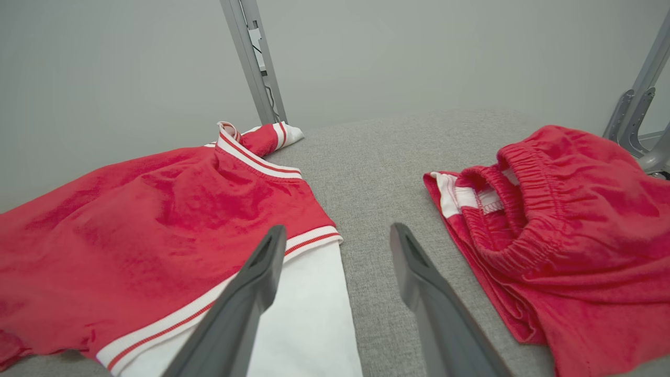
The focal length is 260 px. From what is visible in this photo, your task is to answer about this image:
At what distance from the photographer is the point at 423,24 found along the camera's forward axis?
55.4 centimetres

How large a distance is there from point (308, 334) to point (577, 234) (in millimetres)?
147

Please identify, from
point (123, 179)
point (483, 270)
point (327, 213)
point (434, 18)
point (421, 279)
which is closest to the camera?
point (421, 279)

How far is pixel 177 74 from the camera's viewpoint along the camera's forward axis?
57.3 cm

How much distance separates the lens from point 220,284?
0.169 meters

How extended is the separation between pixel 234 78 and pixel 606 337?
0.698 meters

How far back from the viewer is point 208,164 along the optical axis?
0.801ft

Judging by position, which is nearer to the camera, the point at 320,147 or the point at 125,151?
the point at 320,147

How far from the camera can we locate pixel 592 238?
11.9 cm

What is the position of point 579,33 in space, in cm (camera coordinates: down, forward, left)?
(-40.9, 56.9, -57.2)

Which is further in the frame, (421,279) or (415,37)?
(415,37)

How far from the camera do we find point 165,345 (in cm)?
14.5

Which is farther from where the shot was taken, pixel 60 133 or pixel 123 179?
pixel 60 133

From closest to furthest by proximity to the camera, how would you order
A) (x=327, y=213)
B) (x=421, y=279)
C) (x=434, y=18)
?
(x=421, y=279) < (x=327, y=213) < (x=434, y=18)

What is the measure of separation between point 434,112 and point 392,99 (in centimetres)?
28.6

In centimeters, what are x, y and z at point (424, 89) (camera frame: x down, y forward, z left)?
(-29.4, 63.7, -22.3)

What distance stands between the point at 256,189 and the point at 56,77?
695 millimetres

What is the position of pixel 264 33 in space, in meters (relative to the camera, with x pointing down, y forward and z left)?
(-0.376, 0.550, 0.152)

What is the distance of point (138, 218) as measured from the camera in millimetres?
203

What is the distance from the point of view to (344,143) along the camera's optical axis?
0.328 meters

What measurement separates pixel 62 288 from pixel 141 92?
0.583 metres

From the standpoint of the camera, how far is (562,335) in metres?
0.117

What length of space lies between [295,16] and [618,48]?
0.784 meters
